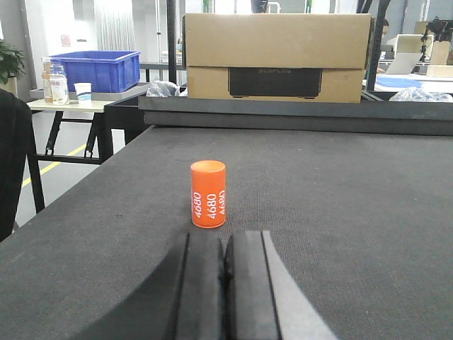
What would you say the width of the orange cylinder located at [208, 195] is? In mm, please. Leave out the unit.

43

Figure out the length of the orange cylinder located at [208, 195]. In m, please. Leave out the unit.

0.089

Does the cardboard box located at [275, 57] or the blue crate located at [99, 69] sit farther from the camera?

blue crate

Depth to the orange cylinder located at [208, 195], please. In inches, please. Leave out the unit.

17.3

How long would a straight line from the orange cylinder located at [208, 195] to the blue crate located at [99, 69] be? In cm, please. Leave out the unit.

132.7

